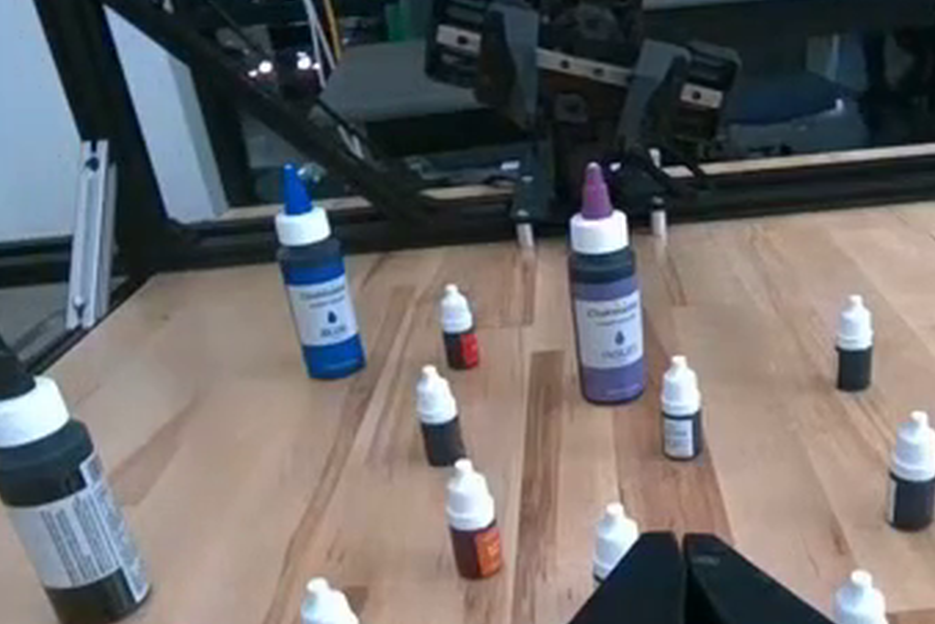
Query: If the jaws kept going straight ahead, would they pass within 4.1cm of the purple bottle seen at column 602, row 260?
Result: yes
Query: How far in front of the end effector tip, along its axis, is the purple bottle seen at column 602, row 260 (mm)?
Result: 335mm.
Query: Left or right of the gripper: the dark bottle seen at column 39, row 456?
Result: Left.
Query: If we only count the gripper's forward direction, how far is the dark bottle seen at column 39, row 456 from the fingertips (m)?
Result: Close to 0.191m.
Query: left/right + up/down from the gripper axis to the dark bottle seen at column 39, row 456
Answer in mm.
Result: Move the gripper 208mm left and 68mm down.
